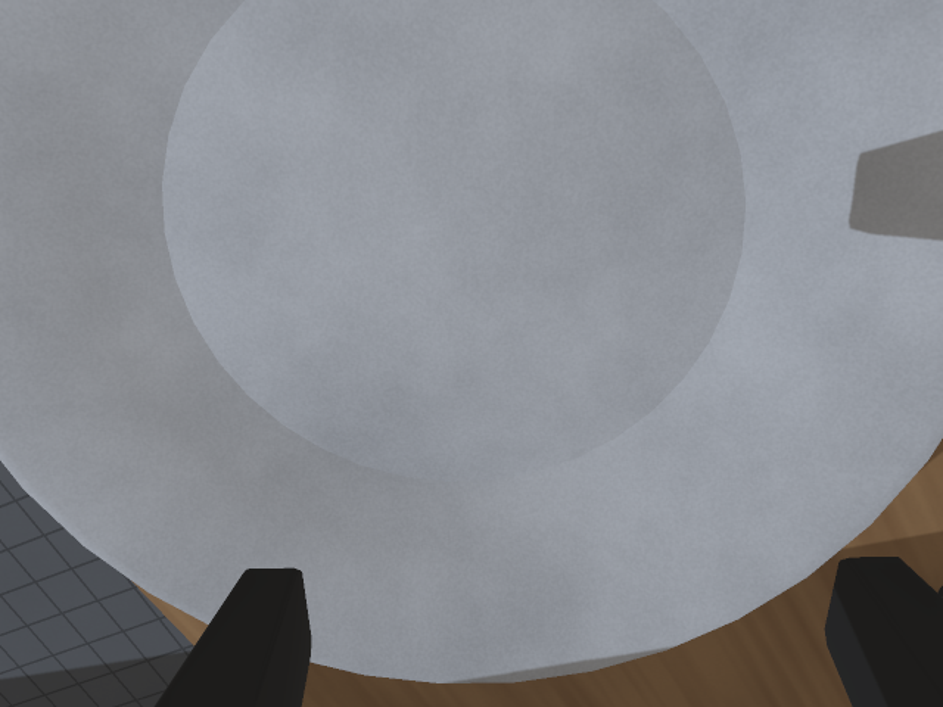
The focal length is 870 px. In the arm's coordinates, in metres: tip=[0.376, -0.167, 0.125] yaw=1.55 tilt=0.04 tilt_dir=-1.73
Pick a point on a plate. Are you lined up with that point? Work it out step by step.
Plate: pixel (472, 307)
Spot straight below the gripper: (541, 297)
Error right in the image: about -0.015 m
Error up in the image: about -0.002 m
Image right, in the arm's axes = (cos(yaw), sin(yaw)) = (cos(1.55), sin(1.55)) = (0.021, 1.000)
Image up, in the arm's axes = (-sin(yaw), cos(yaw)) = (-1.000, 0.021)
Move = error right * image right + error up * image up = -0.015 * (0.021, 1.000) + (-0.002) * (-1.000, 0.021) = (0.002, -0.015) m
Target = tip + move = (0.376, -0.167) + (0.002, -0.015) = (0.378, -0.182) m
Length of the move = sqrt(0.002^2 + (-0.015)^2) = 0.015 m
Lined up (within 0.02 m)? 0.015 < 0.02, so yes
